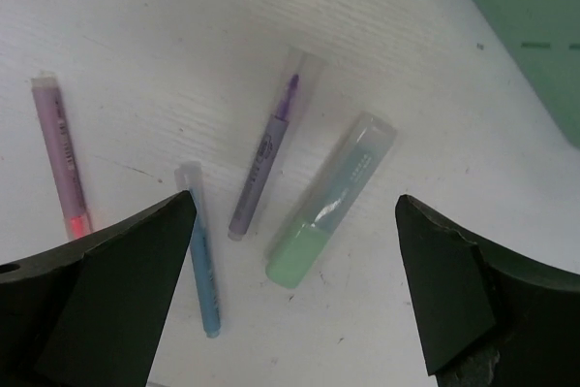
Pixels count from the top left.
An arm moving in from the image's left side grabs the first object it reaches horizontally. Which is it, the purple pen near (278, 120) or the blue pen near (188, 176)?
Answer:
The blue pen
For someone standing opposite the camera and facing it, is the blue pen near (188, 176) to their right or left of the purple pen near (278, 120)?
Answer:
Right
